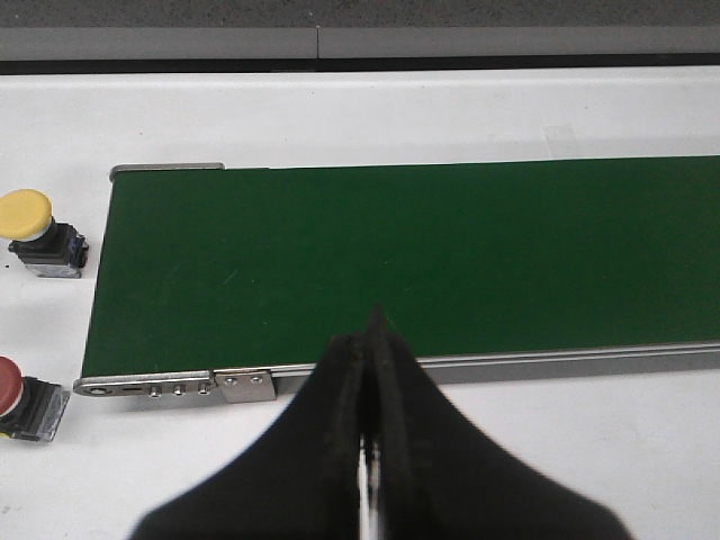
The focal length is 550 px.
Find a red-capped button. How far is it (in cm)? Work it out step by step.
Location: (11, 379)
Opposite edges: (11, 361), (11, 408)
Apparent span = 408 - 361 = 47 px
True span ~ 2.7 cm
Distance = focal length * true span / apparent span = 550 * 2.7 / 47 = 31.6 cm
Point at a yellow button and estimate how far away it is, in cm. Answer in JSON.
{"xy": [26, 208], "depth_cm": 36.9}
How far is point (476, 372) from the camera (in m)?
0.41
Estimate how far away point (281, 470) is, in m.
0.07
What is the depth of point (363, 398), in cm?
10.2
